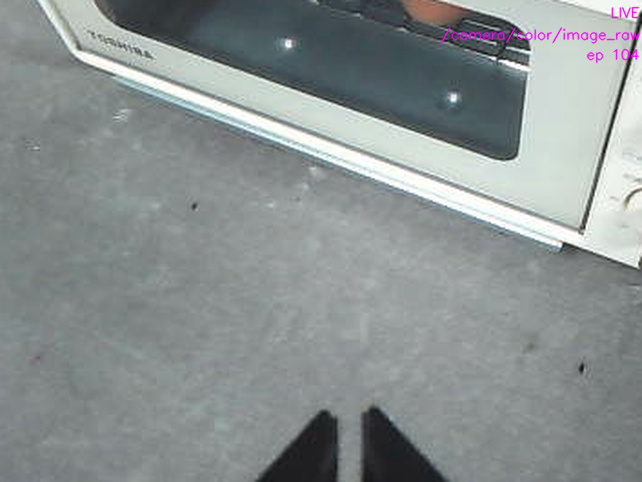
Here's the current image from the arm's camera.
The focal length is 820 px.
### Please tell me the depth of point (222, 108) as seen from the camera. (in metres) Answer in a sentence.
Its depth is about 0.446 meters.

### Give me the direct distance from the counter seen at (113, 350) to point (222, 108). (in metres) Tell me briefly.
roughly 0.140 meters

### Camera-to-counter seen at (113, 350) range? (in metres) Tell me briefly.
About 0.415 meters from the camera.

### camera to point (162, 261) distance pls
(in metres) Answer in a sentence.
I'd estimate 0.435 meters.

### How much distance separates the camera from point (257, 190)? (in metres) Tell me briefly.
0.447 meters.

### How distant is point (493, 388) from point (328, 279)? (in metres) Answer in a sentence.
They're about 0.098 meters apart.

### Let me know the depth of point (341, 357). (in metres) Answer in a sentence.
Its depth is about 0.395 meters.

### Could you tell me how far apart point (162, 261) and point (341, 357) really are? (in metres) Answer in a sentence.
That's roughly 0.111 meters.

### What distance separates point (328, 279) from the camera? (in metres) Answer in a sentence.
That's 0.416 meters.

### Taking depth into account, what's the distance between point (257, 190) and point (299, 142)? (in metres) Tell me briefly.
Estimated: 0.037 meters.

